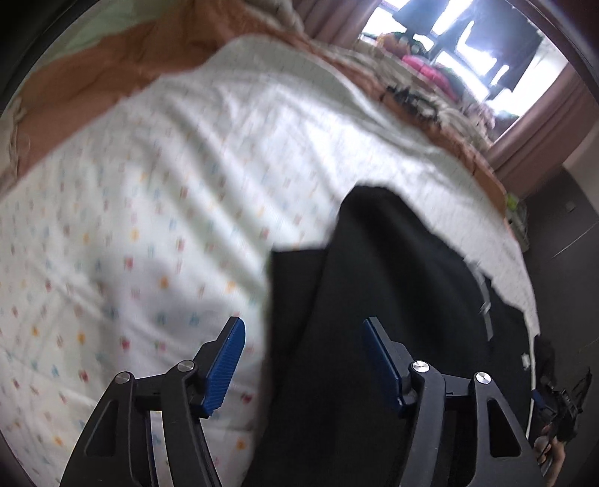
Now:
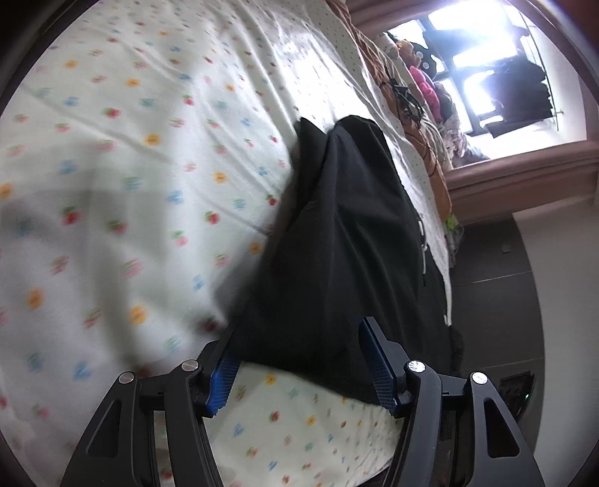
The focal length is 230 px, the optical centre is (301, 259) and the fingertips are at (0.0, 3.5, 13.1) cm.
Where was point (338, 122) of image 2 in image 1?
[342, 204]
